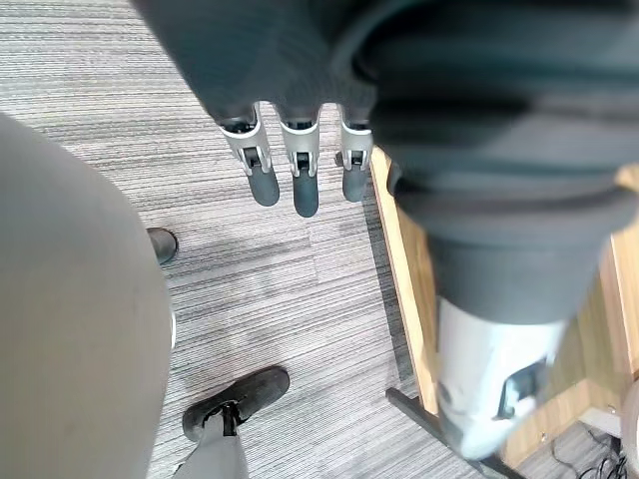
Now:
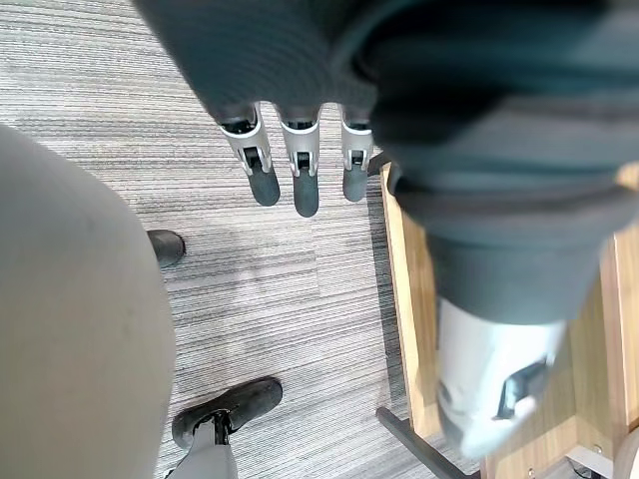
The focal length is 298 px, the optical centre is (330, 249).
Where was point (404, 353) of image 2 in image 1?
[408, 333]
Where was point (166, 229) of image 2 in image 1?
[156, 226]
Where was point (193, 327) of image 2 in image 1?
[194, 323]
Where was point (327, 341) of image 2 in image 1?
[331, 326]
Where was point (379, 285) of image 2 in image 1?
[378, 267]
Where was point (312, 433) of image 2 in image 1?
[323, 418]
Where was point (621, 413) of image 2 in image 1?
[625, 361]
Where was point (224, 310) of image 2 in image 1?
[223, 303]
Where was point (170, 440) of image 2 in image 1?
[181, 435]
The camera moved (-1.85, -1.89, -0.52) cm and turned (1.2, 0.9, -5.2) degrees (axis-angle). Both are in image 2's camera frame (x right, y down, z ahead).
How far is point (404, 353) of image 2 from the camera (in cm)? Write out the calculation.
Match in image 1: (408, 333)
Lens distortion: small
Corrected for the turn = (408, 333) rotated by (-1.2, -0.9, 5.2) degrees = (395, 346)
Disparity in x = 395 - 404 = -9 px, too small to triangulate
Depth by eye ~ 57.5 cm
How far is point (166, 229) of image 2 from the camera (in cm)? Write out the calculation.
Match in image 1: (156, 226)
Lens distortion: small
Corrected for the turn = (156, 226) rotated by (-1.2, -0.9, 5.2) degrees = (153, 216)
Disparity in x = 153 - 166 = -13 px
Pixels from centre = 153 - 330 = -177 px
Depth = (focal length * move right - pixels from centre * move ahead) / disparity = (298 * (-1.85) - (-177) * (-0.52)) / (-13) = (-551.3 - 92.04) / (-13) = -643.34 / (-13) = 49.5 cm
